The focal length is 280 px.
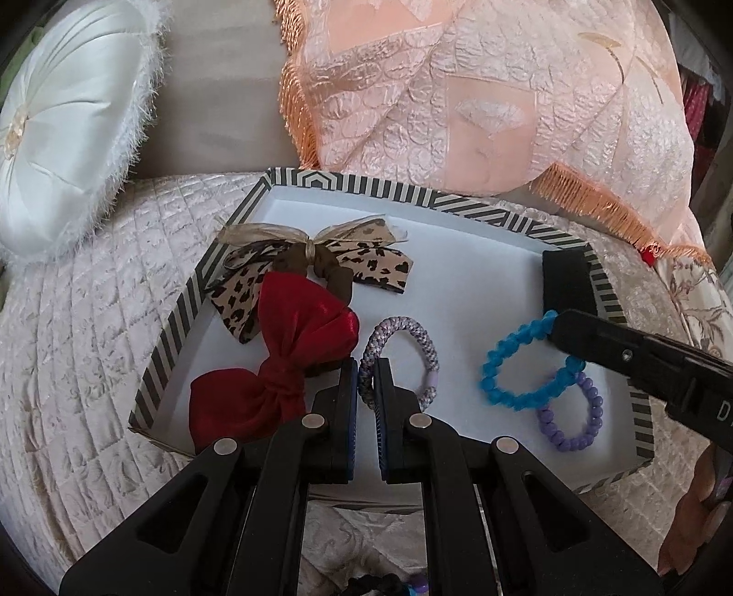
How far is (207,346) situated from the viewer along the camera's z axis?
0.155 meters

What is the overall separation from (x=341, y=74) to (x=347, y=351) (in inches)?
9.64

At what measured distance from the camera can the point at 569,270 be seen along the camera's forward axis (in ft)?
0.646

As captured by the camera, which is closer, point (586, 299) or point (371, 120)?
point (586, 299)

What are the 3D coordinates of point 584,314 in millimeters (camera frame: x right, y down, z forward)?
(95, 6, 94)

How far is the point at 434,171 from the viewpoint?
277mm

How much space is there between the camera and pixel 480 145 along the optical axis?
25.1 cm

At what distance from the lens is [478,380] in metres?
0.163

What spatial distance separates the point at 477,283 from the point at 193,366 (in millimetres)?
211

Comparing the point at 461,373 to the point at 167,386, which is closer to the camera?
the point at 167,386

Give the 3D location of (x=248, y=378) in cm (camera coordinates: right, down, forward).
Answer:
(-5.5, 3.7, 12.3)

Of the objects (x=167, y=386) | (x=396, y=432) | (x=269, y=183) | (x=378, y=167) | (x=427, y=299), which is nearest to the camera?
(x=396, y=432)

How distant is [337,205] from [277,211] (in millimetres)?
54

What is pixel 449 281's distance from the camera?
0.209 m

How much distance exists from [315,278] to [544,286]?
0.624 ft

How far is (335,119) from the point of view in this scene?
9.83 inches

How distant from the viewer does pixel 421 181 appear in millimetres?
282

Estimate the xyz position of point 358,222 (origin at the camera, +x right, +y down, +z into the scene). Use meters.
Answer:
(-0.003, -0.054, 0.192)

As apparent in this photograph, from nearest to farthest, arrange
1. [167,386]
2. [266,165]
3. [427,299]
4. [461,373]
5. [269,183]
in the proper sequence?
1. [167,386]
2. [461,373]
3. [427,299]
4. [269,183]
5. [266,165]

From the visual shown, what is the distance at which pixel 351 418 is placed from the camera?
0.082 m

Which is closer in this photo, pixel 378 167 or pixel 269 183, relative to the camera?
pixel 269 183

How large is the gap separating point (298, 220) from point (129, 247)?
0.581ft

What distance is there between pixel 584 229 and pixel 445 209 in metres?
0.274
